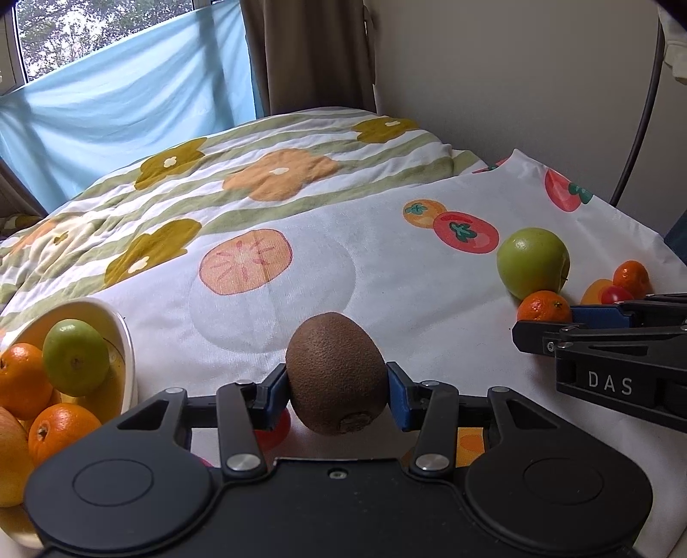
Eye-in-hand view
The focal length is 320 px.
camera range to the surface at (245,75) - 1155 mm
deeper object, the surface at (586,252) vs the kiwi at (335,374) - the surface at (586,252)
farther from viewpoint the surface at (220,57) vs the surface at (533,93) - the surface at (220,57)
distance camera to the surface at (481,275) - 228 mm
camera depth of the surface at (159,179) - 842 mm
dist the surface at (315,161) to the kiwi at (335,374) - 765 mm
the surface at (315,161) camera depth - 783 mm
